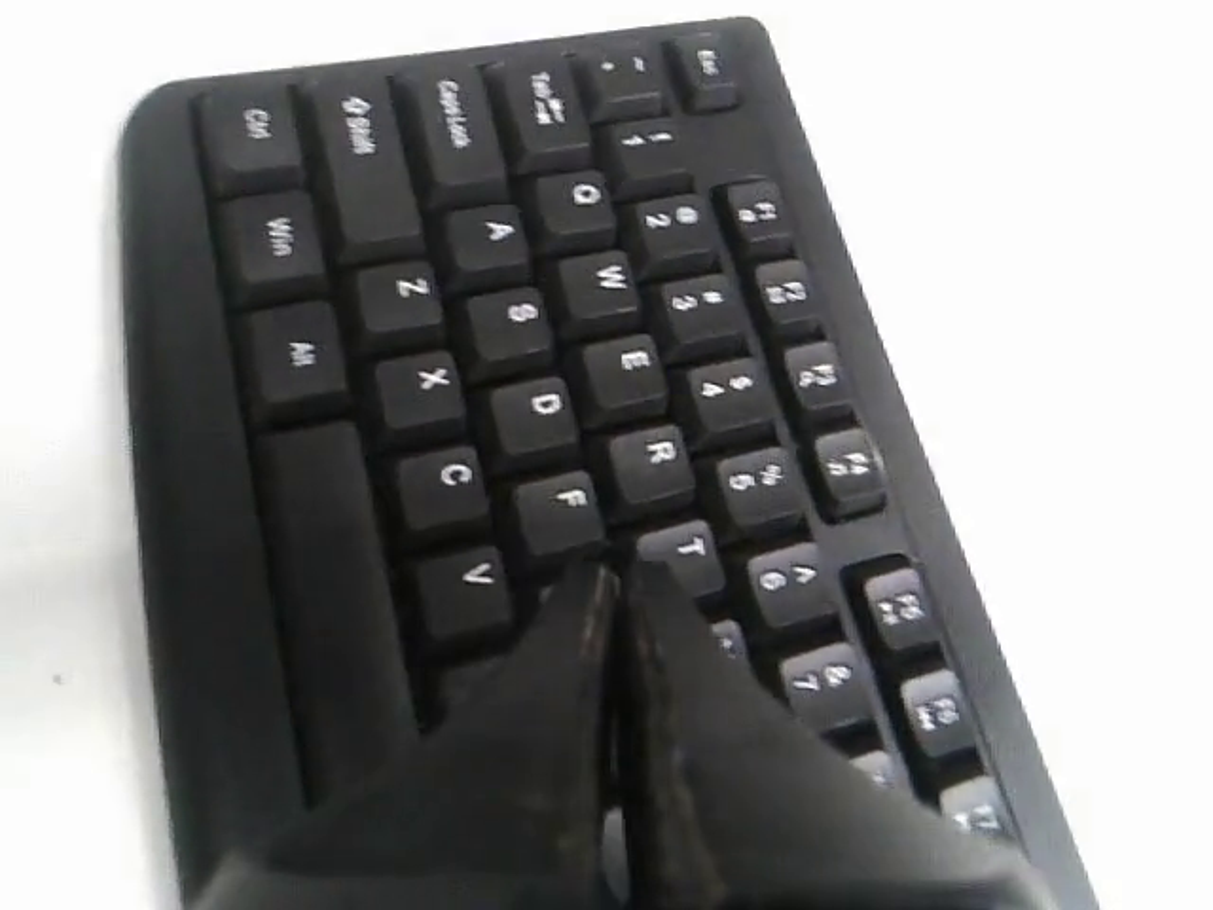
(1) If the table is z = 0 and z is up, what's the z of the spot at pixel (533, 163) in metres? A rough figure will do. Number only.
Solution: 0.02
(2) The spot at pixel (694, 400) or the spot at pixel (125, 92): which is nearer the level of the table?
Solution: spot at pixel (125, 92)
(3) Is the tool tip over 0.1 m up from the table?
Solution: no
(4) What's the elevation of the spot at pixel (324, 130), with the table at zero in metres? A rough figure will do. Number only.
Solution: 0.02
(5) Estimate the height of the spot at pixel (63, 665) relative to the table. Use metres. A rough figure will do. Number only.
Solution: 0.00
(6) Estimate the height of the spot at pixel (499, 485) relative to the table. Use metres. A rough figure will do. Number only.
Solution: 0.02
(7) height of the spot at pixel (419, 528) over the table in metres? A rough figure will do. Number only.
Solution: 0.02
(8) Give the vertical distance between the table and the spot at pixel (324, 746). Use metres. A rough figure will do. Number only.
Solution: 0.02
